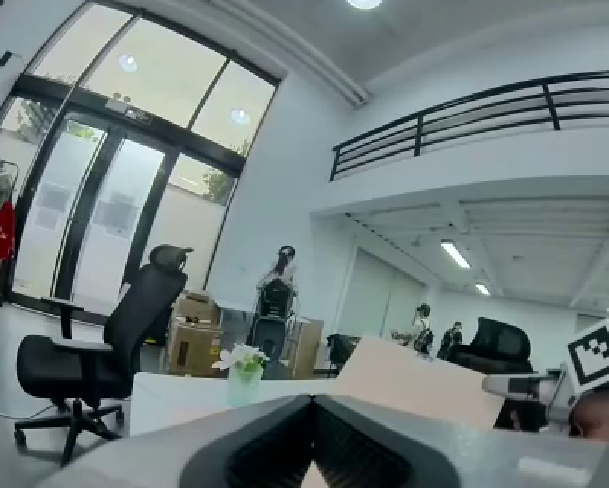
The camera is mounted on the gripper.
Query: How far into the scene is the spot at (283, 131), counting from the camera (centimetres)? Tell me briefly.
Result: Seen from the camera, the spot at (283, 131) lies at a depth of 334.2 cm.
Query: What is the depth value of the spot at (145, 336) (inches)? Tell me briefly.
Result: The distance from the camera to the spot at (145, 336) is 34.0 in.
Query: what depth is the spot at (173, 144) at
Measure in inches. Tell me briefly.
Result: The depth of the spot at (173, 144) is 105.9 in.
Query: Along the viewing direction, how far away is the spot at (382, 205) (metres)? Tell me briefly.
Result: The spot at (382, 205) lies at roughly 2.743 m from the camera.
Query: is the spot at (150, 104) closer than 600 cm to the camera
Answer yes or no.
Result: yes
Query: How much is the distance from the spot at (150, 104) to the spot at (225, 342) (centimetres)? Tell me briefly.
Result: The spot at (150, 104) and the spot at (225, 342) are 315.0 cm apart.
